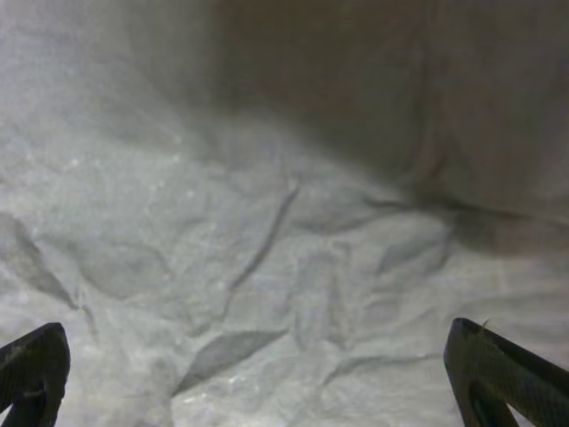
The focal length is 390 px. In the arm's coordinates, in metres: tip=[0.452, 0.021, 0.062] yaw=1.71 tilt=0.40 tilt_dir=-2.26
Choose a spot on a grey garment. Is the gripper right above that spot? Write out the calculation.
Grey garment: pixel (248, 183)
Going straight down, the gripper lands at: (301, 271)
Offset right in the image ≈ -0.023 m
Offset up in the image ≈ 0.037 m
Image right, in the arm's axes = (cos(yaw), sin(yaw)) = (cos(1.71), sin(1.71)) = (-0.139, 0.990)
Image up, in the arm's axes = (-sin(yaw), cos(yaw)) = (-0.990, -0.139)
Move = offset right · image right + offset up · image up = -0.023 · (-0.139, 0.990) + 0.037 · (-0.990, -0.139) = (-0.033, -0.028) m
Target = tip + move = (0.452, 0.021) + (-0.033, -0.028) = (0.419, -0.007) m
Length of the move = √((-0.033)² + (-0.028)²) = 0.043 m
Lined up (within 0.02 m)? 0.043 ≥ 0.02, so no
